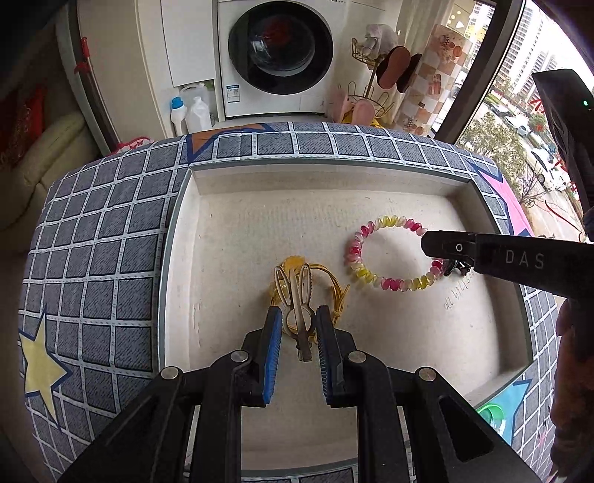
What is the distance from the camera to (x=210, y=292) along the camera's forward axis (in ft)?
0.499

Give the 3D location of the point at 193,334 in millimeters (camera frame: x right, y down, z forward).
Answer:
(-72, 54, 138)

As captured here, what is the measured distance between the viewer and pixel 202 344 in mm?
136

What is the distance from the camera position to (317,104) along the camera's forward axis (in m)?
1.113

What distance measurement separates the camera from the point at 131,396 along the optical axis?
0.110 m

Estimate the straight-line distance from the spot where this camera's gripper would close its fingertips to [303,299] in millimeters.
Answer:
21

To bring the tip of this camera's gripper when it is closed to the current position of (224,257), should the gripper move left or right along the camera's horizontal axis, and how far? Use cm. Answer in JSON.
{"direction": "left", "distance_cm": 5.6}

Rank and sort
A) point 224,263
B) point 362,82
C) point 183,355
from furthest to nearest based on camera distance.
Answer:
point 362,82 > point 224,263 > point 183,355

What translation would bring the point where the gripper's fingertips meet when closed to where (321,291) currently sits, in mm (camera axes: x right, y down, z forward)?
(16, -9, 26)

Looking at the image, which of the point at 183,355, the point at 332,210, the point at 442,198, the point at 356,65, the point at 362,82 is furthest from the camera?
the point at 362,82

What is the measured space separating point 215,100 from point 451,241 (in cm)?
132.5

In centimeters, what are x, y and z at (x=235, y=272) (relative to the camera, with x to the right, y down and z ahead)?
(-4.6, 1.3, 16.0)

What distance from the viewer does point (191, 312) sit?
144 millimetres

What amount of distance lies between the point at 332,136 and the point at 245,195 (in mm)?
127

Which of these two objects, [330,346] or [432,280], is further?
[432,280]

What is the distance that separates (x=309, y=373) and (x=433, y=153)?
0.309 m

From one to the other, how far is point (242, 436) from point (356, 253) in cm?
15.3

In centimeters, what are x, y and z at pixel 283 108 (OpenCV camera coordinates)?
(-9.0, -81.8, 110.1)

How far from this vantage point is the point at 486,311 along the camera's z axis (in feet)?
0.531

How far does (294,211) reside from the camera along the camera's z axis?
0.188 meters

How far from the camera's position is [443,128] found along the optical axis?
0.846m

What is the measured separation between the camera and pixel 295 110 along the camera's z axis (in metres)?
1.126

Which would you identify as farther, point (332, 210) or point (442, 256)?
point (332, 210)

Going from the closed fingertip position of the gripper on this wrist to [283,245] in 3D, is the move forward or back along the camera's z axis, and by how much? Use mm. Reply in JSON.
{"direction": "forward", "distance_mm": 43}

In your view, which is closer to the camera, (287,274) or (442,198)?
(287,274)

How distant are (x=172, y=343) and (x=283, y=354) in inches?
2.76
